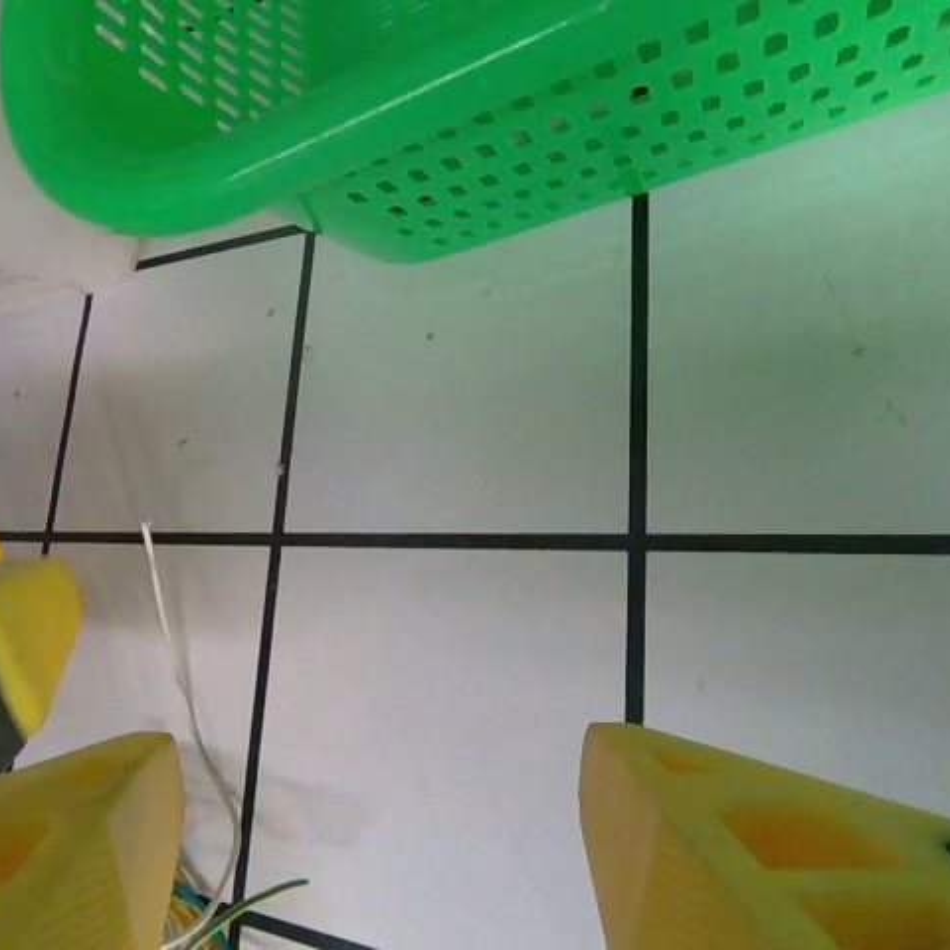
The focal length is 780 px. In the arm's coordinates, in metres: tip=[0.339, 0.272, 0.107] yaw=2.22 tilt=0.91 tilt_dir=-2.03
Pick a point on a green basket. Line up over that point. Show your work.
Green basket: pixel (420, 129)
Spot straight below the gripper: (588, 755)
Gap right in the picture ≈ 0.010 m (measured parallel to the ground, though from here the point appears left of the landing spot)
Gap up in the picture ≈ 0.091 m
Picture right, in the arm's axes = (cos(yaw), sin(yaw)) = (cos(2.22), sin(2.22)) = (-0.605, 0.797)
Picture up, in the arm's axes = (-sin(yaw), cos(yaw)) = (-0.797, -0.605)
Move = gap right · picture right + gap up · picture up = 0.010 · (-0.605, 0.797) + 0.091 · (-0.797, -0.605) = (-0.079, -0.047) m
Goal = tip + move = (0.339, 0.272) + (-0.079, -0.047) = (0.260, 0.225) m
Distance to move = √((-0.079)² + (-0.047)²) = 0.092 m
Already lined up (within 0.02 m)? 0.092 ≥ 0.02, so no
